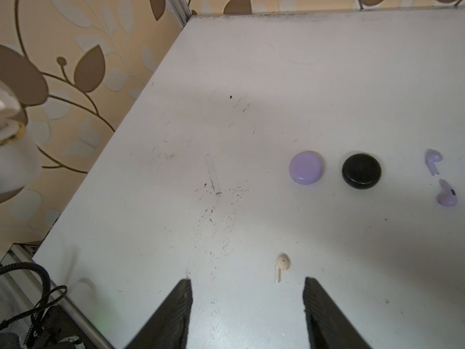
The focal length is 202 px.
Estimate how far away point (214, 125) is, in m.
0.417
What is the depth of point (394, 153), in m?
0.296
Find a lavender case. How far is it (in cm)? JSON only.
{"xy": [307, 167], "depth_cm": 30.5}
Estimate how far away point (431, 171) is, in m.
0.272
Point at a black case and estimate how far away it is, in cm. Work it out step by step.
Position in the image: (361, 171)
Edge pixels: (361, 153), (361, 189)
Size in the image = 189 − 153 = 36 px
Actual size ≈ 4.9 cm
Distance = focal length × actual size ÷ size in the image = 202 × 4.9 ÷ 36 = 27.5 cm
